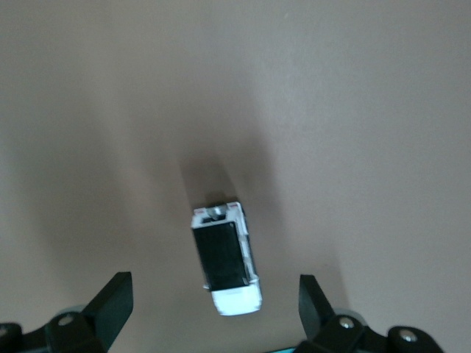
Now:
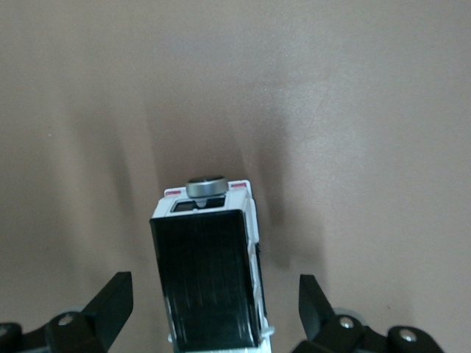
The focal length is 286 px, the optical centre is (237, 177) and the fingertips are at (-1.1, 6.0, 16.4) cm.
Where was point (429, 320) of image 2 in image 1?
[350, 269]
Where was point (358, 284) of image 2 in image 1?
[307, 250]
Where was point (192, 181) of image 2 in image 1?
[209, 204]
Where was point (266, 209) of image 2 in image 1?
[250, 203]
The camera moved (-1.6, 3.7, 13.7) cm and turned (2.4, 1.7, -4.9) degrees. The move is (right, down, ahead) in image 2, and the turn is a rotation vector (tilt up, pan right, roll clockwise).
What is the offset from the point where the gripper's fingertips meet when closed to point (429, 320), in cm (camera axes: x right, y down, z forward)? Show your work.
Same point in image 1: (350, 269)
Lens distortion: small
Without the rotation = (350, 269) rotated by (-2.4, -1.7, 4.9) degrees = (333, 290)
Disparity in x = 333 - 429 = -96 px
Pixels from centre = 333 - 237 = 96 px
Depth = (focal length · move right - pixels from centre · move ahead) / disparity = (286 · (-1.6) - 96 · 13.7) / (-96) = (-457.6 - 1315.2) / (-96) = -1772.8 / (-96) = 18.5 cm
Right of the camera ≈ 12.6 cm
Down from the camera ≈ 9.4 cm
Offset = (right, down, depth) - fingertips = (12.6, 9.4, 18.5) - (-1.1, 6.0, 16.4) = (13.7, 3.4, 2.1) cm
Would the fingertips close on that exact spot? no
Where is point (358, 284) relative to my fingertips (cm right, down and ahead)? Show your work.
Same point in image 1: (307, 250)
Lens distortion: small
Without the rotation = (307, 250) rotated by (-2.4, -1.7, 4.9) degrees = (292, 268)
Disparity in x = 292 - 358 = -66 px
Pixels from centre = 292 - 237 = 55 px
Depth = (focal length · move right - pixels from centre · move ahead) / disparity = (286 · (-1.6) - 55 · 13.7) / (-66) = (-457.6 - 753.5) / (-66) = -1211.1 / (-66) = 18.3 cm
Right of the camera ≈ 7.8 cm
Down from the camera ≈ 7.0 cm
Offset = (right, down, depth) - fingertips = (7.8, 7.0, 18.3) - (-1.1, 6.0, 16.4) = (8.9, 1.0, 1.9) cm
Would the fingertips close on that exact spot? no
